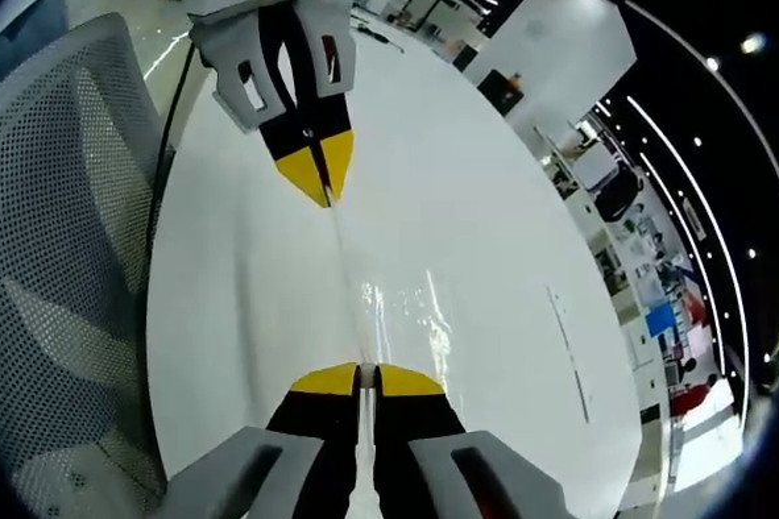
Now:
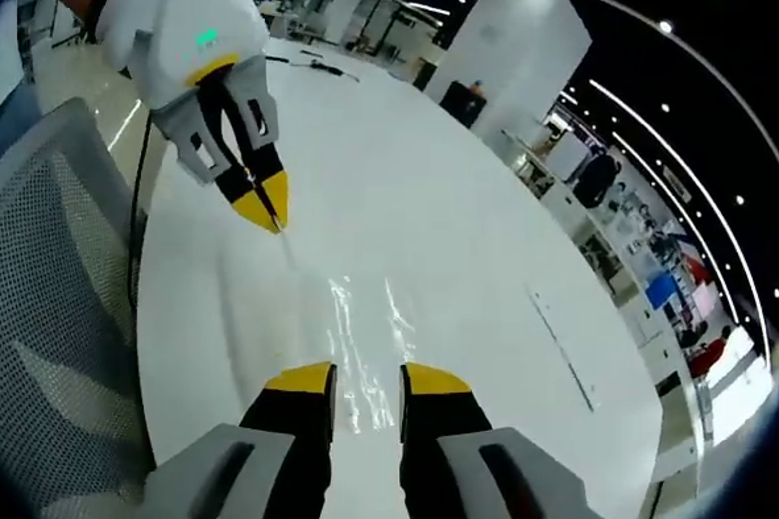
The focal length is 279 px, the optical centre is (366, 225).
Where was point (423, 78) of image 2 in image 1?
[463, 60]
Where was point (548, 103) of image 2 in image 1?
[583, 110]
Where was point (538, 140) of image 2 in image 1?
[568, 144]
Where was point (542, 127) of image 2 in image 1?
[574, 131]
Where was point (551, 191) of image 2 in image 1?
[573, 197]
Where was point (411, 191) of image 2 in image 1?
[452, 170]
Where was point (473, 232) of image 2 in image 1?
[506, 223]
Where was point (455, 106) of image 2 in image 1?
[493, 94]
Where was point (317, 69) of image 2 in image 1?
[363, 33]
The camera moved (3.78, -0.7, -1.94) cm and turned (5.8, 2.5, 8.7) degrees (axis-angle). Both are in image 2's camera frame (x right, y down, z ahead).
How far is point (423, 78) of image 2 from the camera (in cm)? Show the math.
Same point in image 1: (463, 60)
Lens distortion: too large to triangulate
Depth ≈ 265.4 cm
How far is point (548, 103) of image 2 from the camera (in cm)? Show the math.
Same point in image 1: (583, 110)
Lens distortion: too large to triangulate
Depth ≈ 210.4 cm
